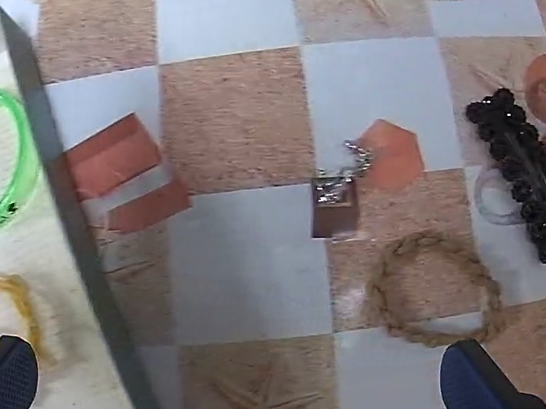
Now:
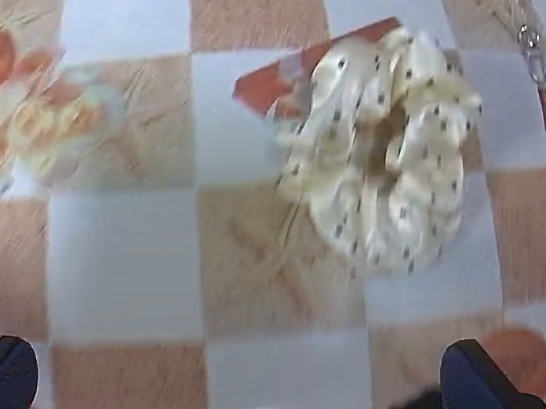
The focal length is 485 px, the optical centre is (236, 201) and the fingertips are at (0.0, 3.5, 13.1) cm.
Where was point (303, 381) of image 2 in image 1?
[388, 78]
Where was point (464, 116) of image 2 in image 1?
out of view
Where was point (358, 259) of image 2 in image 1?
out of view
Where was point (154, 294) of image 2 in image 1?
[253, 14]
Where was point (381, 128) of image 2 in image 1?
out of view
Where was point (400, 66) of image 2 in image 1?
out of view
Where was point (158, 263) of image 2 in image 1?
out of view
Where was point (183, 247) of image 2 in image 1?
out of view
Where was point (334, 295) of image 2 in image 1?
[404, 10]
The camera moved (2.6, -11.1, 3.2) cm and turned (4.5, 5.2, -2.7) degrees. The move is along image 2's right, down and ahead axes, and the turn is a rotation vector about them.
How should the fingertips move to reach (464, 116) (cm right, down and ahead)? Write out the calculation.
Same point in image 1: out of view, so can't triangulate
Estimated depth ≈ 17.0 cm
Right of the camera ≈ 8.7 cm
Down from the camera ≈ -3.3 cm
From the fingertips = (right, down, depth) - fingertips = (8.7, -3.3, 17.0) - (0.0, 3.5, 13.1) = (8.7, -6.8, 3.9) cm
Would the fingertips close on that exact spot? no
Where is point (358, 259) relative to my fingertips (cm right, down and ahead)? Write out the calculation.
Same point in image 1: out of view, so can't triangulate
Estimated depth ≈ 18.8 cm
Right of the camera ≈ 4.9 cm
Down from the camera ≈ 2.3 cm
From the fingertips = (right, down, depth) - fingertips = (4.9, 2.3, 18.8) - (0.0, 3.5, 13.1) = (4.9, -1.2, 5.7) cm
Would the fingertips close on that exact spot? no
